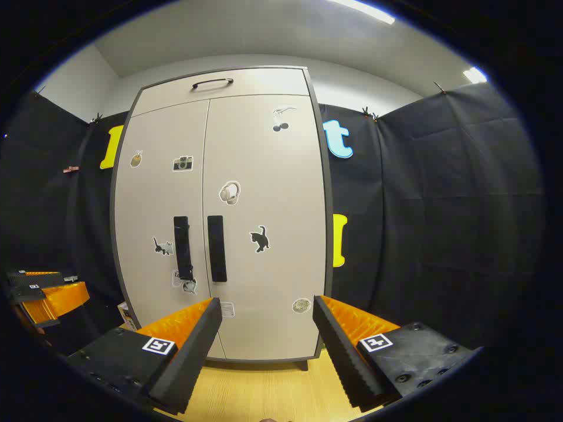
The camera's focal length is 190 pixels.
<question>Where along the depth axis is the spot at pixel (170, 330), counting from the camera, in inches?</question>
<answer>Its depth is about 3.0 in.</answer>
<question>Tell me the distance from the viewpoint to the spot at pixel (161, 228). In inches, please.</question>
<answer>Somewhere near 14.0 in.</answer>
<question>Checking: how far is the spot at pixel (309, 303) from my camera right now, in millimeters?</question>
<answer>Depth: 379 mm.</answer>
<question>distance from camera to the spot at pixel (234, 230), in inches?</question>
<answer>Approximately 14.5 in.</answer>
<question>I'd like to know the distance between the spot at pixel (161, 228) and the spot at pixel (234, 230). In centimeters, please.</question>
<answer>I get 17.1 cm.</answer>
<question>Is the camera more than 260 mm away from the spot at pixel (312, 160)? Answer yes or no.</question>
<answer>Yes</answer>
